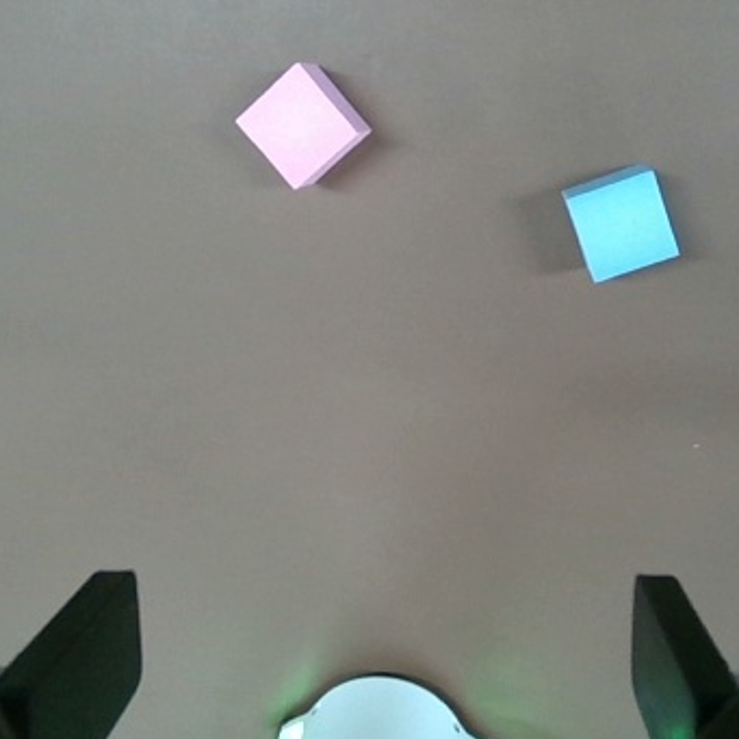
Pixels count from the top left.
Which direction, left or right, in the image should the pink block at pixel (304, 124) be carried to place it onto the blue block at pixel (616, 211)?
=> Right
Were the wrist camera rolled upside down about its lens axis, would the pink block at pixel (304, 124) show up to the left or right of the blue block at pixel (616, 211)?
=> Right
